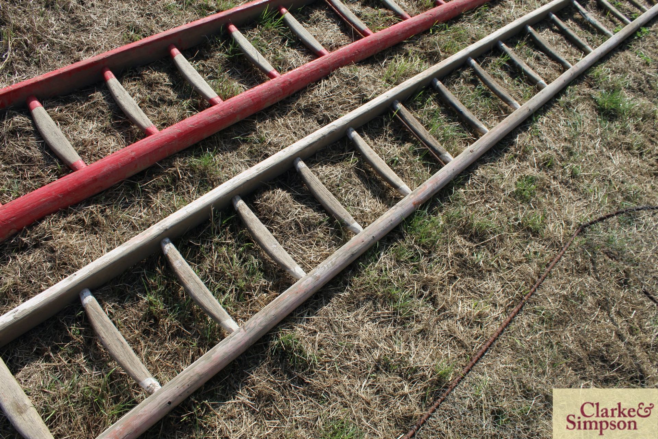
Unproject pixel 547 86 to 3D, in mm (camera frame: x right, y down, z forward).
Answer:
(1892, -1151, 3924)

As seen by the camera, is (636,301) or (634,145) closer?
(636,301)

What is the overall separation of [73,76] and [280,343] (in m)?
2.15

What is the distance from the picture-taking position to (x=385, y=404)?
254cm

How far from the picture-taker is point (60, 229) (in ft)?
8.49

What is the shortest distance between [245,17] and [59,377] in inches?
110

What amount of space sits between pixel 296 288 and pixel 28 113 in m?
2.02

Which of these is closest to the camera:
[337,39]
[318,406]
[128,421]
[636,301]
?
[128,421]

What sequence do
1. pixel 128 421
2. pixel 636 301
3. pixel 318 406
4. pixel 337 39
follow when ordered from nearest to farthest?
pixel 128 421 < pixel 318 406 < pixel 636 301 < pixel 337 39

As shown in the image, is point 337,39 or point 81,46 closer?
point 81,46

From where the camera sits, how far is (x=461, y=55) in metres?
3.83

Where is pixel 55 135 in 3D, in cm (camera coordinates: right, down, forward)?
(-163, -50, 271)

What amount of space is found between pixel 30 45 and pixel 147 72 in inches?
30.4

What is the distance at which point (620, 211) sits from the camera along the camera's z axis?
138 inches

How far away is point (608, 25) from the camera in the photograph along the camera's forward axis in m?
4.86

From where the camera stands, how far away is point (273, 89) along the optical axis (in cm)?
319

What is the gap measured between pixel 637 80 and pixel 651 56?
0.53 m

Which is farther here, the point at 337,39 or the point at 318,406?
the point at 337,39

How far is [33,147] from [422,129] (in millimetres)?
2595

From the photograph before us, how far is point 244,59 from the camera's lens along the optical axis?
11.4 feet

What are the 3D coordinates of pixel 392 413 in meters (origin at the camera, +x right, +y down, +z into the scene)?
(0.35, 1.07, 2.51)

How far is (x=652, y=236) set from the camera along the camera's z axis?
135 inches

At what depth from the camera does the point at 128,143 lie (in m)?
2.95
